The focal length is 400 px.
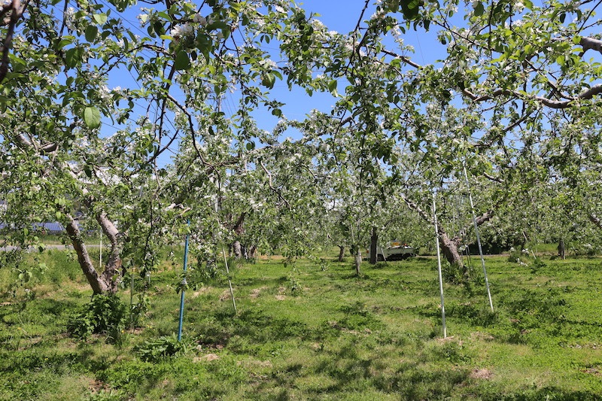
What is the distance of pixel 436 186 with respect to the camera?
5.59 meters

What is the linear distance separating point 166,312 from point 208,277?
17.5 feet

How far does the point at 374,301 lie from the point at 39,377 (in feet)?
28.1

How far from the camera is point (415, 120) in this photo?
3391mm

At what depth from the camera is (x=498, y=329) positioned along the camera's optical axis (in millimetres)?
8344

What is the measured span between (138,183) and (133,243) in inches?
82.9

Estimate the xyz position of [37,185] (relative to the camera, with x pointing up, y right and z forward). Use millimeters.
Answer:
(167, -2925, 4391)

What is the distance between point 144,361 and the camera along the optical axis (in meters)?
6.76

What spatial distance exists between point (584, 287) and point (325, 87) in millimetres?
13012

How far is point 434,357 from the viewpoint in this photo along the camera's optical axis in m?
6.74

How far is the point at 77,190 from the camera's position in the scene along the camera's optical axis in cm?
521

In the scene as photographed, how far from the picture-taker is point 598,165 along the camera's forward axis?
7.07 metres

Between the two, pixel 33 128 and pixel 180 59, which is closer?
pixel 180 59

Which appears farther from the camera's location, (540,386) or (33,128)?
(540,386)

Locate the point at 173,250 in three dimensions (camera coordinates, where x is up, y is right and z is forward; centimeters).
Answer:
(-97, -248, 770)

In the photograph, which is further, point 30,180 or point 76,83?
point 30,180

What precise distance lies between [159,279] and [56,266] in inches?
138

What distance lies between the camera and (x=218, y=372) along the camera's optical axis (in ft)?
20.4

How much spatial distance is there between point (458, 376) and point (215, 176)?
15.1 ft

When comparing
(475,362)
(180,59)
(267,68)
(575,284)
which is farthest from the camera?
(575,284)

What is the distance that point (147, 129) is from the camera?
152 inches

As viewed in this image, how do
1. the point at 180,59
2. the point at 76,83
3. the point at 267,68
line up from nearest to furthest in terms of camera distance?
the point at 180,59, the point at 76,83, the point at 267,68

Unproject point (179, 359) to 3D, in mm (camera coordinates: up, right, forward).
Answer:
(-2711, -2075, 6762)
